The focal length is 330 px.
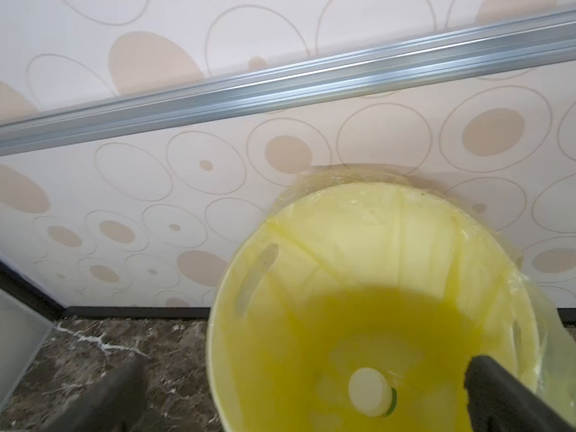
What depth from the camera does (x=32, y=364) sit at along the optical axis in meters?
0.73

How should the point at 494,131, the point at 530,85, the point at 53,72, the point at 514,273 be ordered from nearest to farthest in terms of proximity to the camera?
the point at 514,273 < the point at 530,85 < the point at 494,131 < the point at 53,72

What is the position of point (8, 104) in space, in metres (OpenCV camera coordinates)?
(-0.332, -0.126, 0.403)

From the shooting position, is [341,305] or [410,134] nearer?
[410,134]

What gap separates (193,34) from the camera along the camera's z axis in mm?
302

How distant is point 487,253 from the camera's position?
283 millimetres

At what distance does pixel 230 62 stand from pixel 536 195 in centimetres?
37.4

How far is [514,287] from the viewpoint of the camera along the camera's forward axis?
0.25 m

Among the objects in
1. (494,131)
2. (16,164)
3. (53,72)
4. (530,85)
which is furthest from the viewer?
(16,164)

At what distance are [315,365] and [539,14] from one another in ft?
1.55

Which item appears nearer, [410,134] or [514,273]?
[514,273]

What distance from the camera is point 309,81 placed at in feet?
0.92

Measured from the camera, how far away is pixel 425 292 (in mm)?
429

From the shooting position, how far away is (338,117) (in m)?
0.35

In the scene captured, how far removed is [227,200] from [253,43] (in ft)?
0.75

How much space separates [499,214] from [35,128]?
0.57 meters

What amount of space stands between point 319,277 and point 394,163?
173 millimetres

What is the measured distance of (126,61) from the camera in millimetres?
335

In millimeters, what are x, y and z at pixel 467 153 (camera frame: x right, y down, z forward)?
(198, -65, 348)

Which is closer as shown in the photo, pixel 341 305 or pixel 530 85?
pixel 530 85

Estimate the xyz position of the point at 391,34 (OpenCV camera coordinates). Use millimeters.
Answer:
(91, -148, 271)

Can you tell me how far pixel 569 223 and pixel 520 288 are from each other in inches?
9.36

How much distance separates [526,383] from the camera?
0.678 feet
